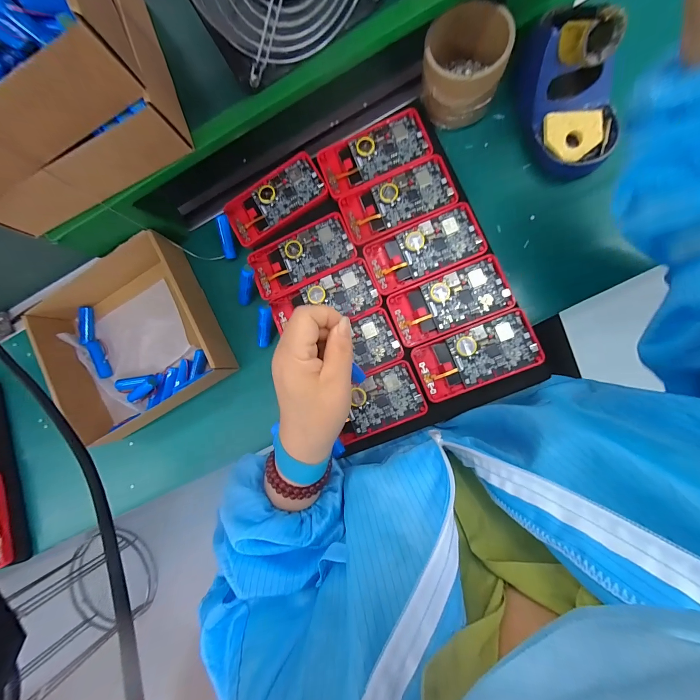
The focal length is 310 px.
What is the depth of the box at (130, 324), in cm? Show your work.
Endpoints: (48, 389), (205, 294)
True size ≈ 22.9 cm
Size in the image = √((205 - 48)² + (389 - 294)²) = 184 px
Depth = focal length × true size / size in the image = 310 × 22.9 / 184 = 38.6 cm
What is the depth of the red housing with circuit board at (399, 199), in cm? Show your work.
Endpoints: (345, 223), (450, 175)
True size ≈ 13.1 cm
Size in the image = √((450 - 345)² + (223 - 175)²) = 115 px
Depth = focal length × true size / size in the image = 310 × 13.1 / 115 = 35.3 cm
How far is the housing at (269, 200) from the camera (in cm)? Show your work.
Endpoints: (233, 231), (319, 171)
True size ≈ 12.7 cm
Size in the image = √((319 - 233)² + (231 - 171)²) = 105 px
Depth = focal length × true size / size in the image = 310 × 12.7 / 105 = 37.5 cm
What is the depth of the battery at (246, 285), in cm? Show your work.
Endpoints: (247, 264), (245, 305)
True size ≈ 5.0 cm
Size in the image = √((247 - 245)² + (305 - 264)²) = 41 px
Depth = focal length × true size / size in the image = 310 × 5.0 / 41 = 37.8 cm
